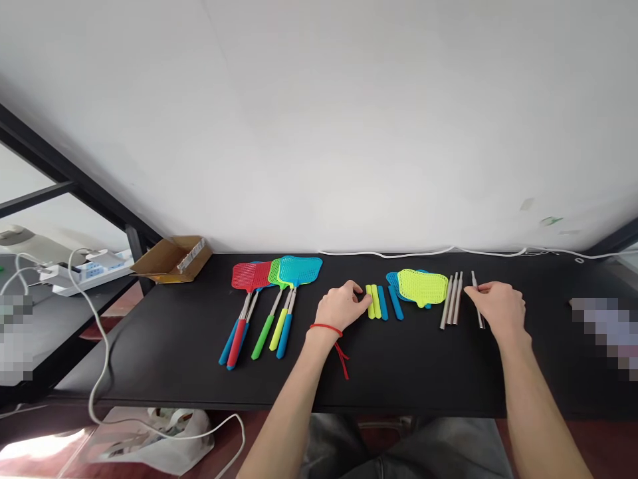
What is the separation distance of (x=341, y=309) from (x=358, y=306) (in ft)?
0.131

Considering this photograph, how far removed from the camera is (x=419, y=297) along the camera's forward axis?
1.350 feet

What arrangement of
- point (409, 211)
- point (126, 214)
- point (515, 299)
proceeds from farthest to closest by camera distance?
point (126, 214) → point (409, 211) → point (515, 299)

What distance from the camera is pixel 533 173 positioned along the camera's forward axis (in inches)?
14.85

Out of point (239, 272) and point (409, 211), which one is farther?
point (239, 272)

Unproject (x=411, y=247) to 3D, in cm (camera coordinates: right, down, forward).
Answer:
(24.6, 3.0, 53.1)

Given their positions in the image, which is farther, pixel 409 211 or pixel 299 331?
pixel 409 211

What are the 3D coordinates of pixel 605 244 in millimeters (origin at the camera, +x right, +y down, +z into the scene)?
(731, 16, 450)

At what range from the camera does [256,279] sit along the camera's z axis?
21.10 inches

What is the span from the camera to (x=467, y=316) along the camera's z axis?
37.7cm

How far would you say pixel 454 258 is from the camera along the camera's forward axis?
1.720ft

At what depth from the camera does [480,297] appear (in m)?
0.362

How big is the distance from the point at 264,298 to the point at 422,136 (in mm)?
540

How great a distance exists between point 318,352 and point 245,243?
40.6 centimetres

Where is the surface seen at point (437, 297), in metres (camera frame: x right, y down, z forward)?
(0.250, 0.161, 0.413)

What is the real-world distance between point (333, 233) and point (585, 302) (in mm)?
559

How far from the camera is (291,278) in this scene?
517 mm

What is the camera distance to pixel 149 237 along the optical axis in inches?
23.37

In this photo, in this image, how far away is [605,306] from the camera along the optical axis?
0.345m

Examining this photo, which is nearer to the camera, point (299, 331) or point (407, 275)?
point (299, 331)

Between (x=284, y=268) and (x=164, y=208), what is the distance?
330 millimetres

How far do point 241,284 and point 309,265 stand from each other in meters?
0.165

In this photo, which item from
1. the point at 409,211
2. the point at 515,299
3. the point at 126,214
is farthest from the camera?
the point at 126,214
